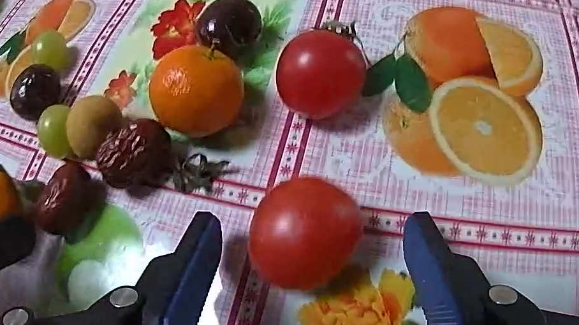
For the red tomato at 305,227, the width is 0.030 m.
